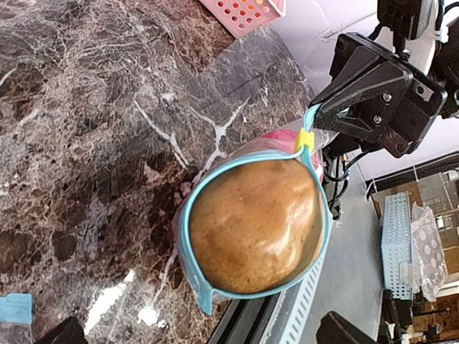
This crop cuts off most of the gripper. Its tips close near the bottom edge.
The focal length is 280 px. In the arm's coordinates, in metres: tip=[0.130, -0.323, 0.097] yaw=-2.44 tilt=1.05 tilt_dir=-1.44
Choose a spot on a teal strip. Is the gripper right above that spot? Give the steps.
Teal strip: at (12, 309)
Where the gripper would land: (105, 317)
Error right in the image ~ -0.056 m
Error up in the image ~ 0.000 m
Image right, in the arm's axes = (cos(yaw), sin(yaw)) = (cos(-2.44), sin(-2.44)) = (-0.764, -0.645)
Image up, in the arm's axes = (-sin(yaw), cos(yaw)) = (0.645, -0.764)
Move = error right * image right + error up * image up = -0.056 * (-0.764, -0.645) + 0.000 * (0.645, -0.764) = (0.043, 0.036) m
Target = tip + move = (0.130, -0.323) + (0.043, 0.036) = (0.173, -0.287) m
Length of the move = sqrt(0.043**2 + 0.036**2) = 0.056 m
Lined up (within 0.02 m)? 0.056 >= 0.02, so no
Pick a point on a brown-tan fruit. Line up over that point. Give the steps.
Brown-tan fruit: at (256, 219)
Where the gripper would land: (105, 317)
Error right in the image ~ 0.013 m
Error up in the image ~ 0.043 m
Image right, in the arm's axes = (cos(yaw), sin(yaw)) = (cos(-2.44), sin(-2.44)) = (-0.764, -0.645)
Image up, in the arm's axes = (-sin(yaw), cos(yaw)) = (0.645, -0.764)
Move = error right * image right + error up * image up = 0.013 * (-0.764, -0.645) + 0.043 * (0.645, -0.764) = (0.018, -0.041) m
Target = tip + move = (0.130, -0.323) + (0.018, -0.041) = (0.148, -0.364) m
Length of the move = sqrt(0.018**2 + (-0.041)**2) = 0.045 m
Lined up to begin with (within 0.02 m)? 0.045 >= 0.02, so no
